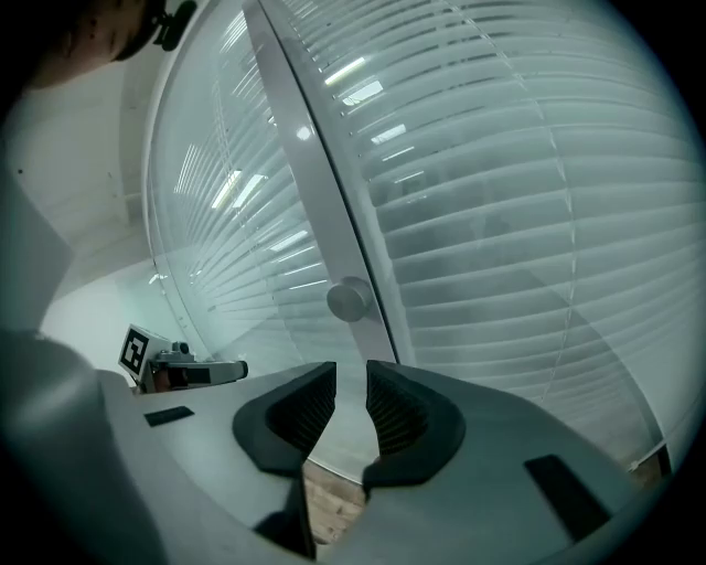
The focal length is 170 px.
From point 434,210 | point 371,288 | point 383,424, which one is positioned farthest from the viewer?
point 371,288

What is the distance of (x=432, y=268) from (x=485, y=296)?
0.156 ft

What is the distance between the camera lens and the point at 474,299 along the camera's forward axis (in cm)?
11.1

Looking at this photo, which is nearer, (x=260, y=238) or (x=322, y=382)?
(x=322, y=382)

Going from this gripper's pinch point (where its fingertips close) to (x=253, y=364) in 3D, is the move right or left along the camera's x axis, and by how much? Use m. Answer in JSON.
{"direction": "left", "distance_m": 0.267}

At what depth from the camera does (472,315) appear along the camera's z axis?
115 millimetres

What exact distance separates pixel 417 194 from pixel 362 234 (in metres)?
0.053

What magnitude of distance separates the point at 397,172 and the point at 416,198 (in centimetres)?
2.4

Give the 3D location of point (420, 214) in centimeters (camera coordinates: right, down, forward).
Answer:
(5.2, -4.6, 11.2)

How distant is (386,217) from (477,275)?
82 mm

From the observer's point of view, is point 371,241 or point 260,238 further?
point 260,238

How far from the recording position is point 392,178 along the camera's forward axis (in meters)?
0.112

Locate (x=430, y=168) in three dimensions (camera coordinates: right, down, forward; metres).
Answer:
(0.057, -0.076, 0.098)

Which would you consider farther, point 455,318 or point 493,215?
point 455,318

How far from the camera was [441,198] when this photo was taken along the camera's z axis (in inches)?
4.01

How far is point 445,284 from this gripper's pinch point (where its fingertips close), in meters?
0.095

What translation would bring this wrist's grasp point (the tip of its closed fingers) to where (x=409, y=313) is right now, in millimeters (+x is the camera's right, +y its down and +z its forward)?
(60, -20, 35)

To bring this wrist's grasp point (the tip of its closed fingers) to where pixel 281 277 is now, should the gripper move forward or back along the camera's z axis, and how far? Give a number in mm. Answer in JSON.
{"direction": "forward", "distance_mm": 108}

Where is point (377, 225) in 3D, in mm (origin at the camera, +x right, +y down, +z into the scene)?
(22, -41, 129)

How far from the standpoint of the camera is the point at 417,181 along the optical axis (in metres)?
0.105

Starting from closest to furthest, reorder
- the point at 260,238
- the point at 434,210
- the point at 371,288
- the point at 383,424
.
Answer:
1. the point at 383,424
2. the point at 434,210
3. the point at 371,288
4. the point at 260,238

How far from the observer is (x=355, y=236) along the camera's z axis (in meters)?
0.140

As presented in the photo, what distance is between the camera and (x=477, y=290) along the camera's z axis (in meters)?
0.109

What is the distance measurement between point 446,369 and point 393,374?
0.353 ft

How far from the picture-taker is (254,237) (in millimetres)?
218

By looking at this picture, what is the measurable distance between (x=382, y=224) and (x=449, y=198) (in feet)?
0.176

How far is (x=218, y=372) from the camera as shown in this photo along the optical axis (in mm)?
153
